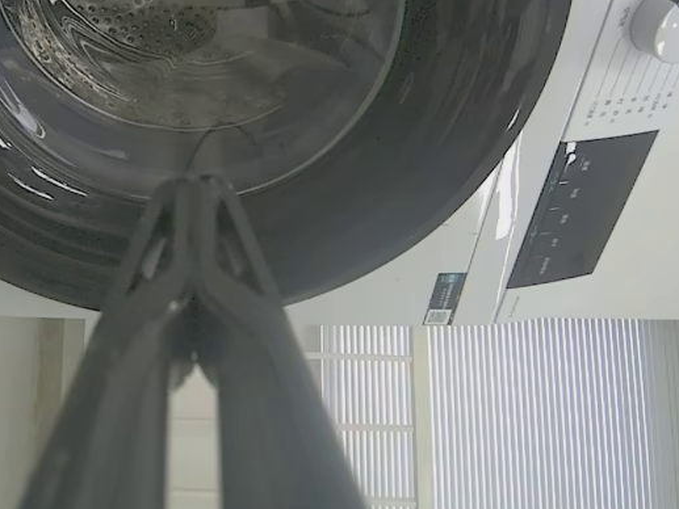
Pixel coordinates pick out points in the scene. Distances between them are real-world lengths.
1. Checking: how far is point column 459, row 51 from point column 334, row 137? Roughly is fine. Tell me briefly.
It comes to 11 centimetres.
2. the depth at point column 334, row 137? Roughly is fine. Tell me briefly.
Estimated at 48 centimetres.
3. Is the camera closer to point column 277, row 100 than to point column 669, row 366?
yes
